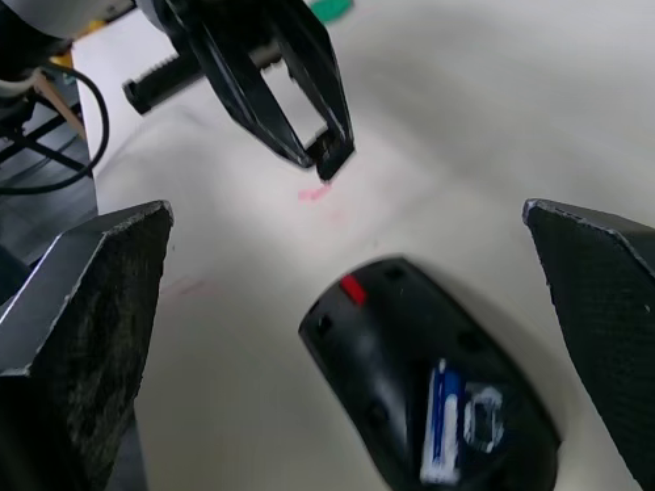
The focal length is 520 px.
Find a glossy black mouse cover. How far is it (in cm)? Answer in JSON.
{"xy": [383, 334], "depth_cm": 18.5}
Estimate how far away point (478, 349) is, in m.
0.172
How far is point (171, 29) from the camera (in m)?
0.189
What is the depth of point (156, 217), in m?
0.097
